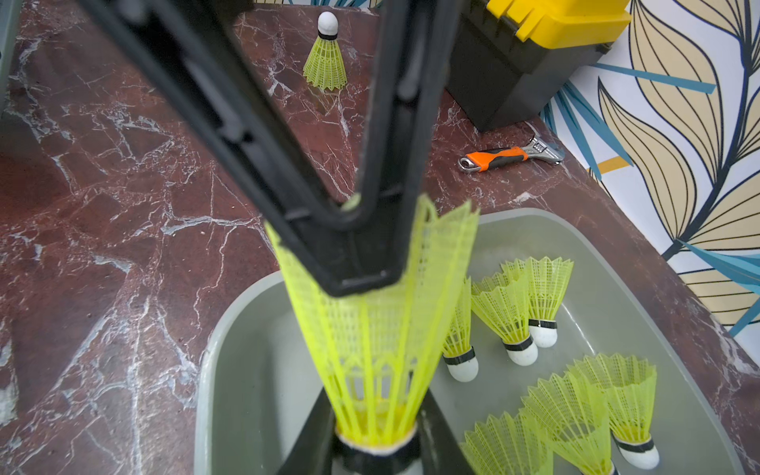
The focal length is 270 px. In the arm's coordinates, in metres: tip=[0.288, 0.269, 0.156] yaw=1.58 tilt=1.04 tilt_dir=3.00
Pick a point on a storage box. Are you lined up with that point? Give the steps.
Storage box: pixel (213, 357)
Spot straight below the gripper: (375, 386)
Gap right in the picture ~ -0.077 m
Gap up in the picture ~ 0.018 m
Picture right, in the arm's axes = (cos(yaw), sin(yaw)) = (cos(1.58), sin(1.58)) = (-0.009, 1.000)
Picture up, in the arm's axes = (-sin(yaw), cos(yaw)) = (-1.000, -0.009)
Move = gap right * picture right + gap up * picture up = -0.077 * (-0.009, 1.000) + 0.018 * (-1.000, -0.009) = (-0.017, -0.077) m
Target = tip + move = (0.288, 0.269) + (-0.017, -0.077) = (0.271, 0.192) m
Length of the move = sqrt((-0.017)**2 + (-0.077)**2) = 0.079 m
Lined up (within 0.02 m)? 0.079 >= 0.02, so no
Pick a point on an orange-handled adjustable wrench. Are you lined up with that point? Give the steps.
Orange-handled adjustable wrench: pixel (510, 158)
Spot straight below the gripper: (375, 386)
Gap right in the picture ~ 0.232 m
Gap up in the picture ~ 0.288 m
Picture right, in the arm's axes = (cos(yaw), sin(yaw)) = (cos(1.58), sin(1.58)) = (-0.009, 1.000)
Picture up, in the arm's axes = (-sin(yaw), cos(yaw)) = (-1.000, -0.009)
Move = gap right * picture right + gap up * picture up = 0.232 * (-0.009, 1.000) + 0.288 * (-1.000, -0.009) = (-0.290, 0.229) m
Target = tip + move = (0.288, 0.269) + (-0.290, 0.229) = (-0.002, 0.498) m
Length of the move = sqrt((-0.290)**2 + 0.229**2) = 0.370 m
Lined up (within 0.02 m)? 0.370 >= 0.02, so no
